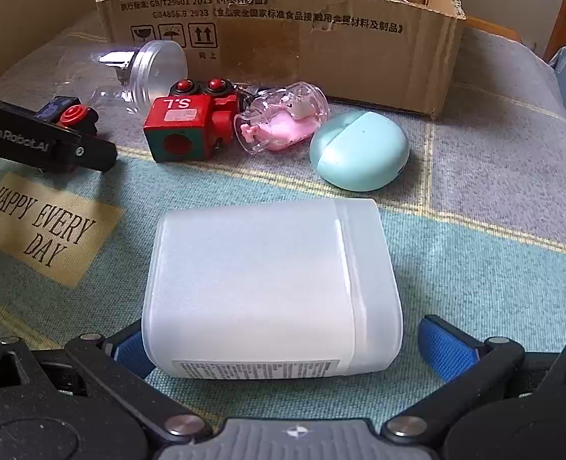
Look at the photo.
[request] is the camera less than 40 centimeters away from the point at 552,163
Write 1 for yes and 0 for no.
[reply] 1
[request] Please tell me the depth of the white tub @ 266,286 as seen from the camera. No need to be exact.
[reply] 11 centimeters
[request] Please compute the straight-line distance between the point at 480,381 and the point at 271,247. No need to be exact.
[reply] 7 centimeters
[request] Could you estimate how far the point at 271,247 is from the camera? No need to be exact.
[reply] 12 centimeters
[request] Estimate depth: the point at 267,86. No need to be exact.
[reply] 24 centimeters
